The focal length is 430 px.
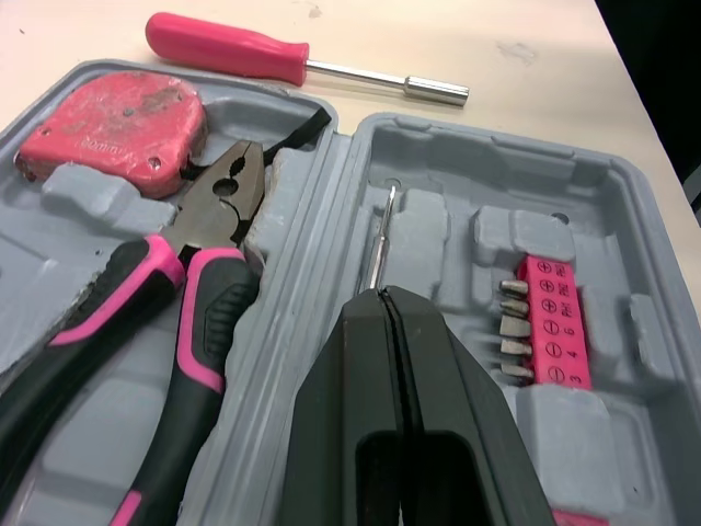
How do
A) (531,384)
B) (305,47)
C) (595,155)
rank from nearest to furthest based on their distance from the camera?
(531,384) → (595,155) → (305,47)

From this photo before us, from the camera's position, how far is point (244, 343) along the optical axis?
0.402 feet

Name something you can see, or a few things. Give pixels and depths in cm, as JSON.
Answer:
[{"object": "thin metal rod", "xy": [380, 236], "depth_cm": 15.0}]

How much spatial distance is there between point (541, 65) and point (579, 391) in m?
0.221

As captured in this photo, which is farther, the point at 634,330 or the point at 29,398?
the point at 634,330

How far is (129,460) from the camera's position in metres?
0.108

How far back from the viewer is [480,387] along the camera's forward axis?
0.066 meters

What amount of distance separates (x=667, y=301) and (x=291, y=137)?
148 millimetres

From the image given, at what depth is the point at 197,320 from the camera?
0.121 m

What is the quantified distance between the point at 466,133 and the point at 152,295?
136mm

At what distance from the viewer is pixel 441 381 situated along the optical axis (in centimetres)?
6.4

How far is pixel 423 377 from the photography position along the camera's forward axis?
64 millimetres

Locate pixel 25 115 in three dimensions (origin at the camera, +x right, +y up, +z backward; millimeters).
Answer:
(-126, 60, -166)

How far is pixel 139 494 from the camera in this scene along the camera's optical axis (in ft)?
0.314

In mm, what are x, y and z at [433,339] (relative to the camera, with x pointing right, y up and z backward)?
(14, -12, -72)

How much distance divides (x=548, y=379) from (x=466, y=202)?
83 mm

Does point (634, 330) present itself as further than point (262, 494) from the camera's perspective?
Yes

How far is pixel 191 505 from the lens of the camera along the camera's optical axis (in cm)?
9.8
